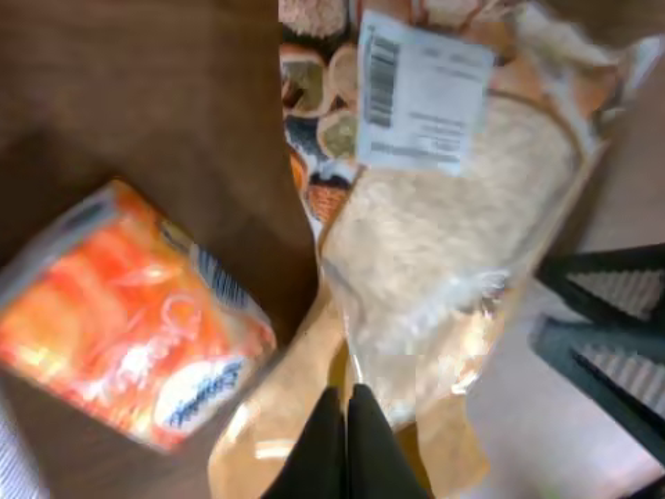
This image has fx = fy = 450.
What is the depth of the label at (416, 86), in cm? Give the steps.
Real size ≈ 4.3 cm
Edge pixels: (393, 167), (431, 34)
Apparent size = sqrt((431 - 393)^2 + (167 - 34)^2) = 138 px
Distance from the camera = focal length * real size / apparent size = 450 * 4.3 / 138 = 14.0 cm
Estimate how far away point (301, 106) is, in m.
0.142
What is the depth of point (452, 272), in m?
0.180
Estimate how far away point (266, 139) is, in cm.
14.4
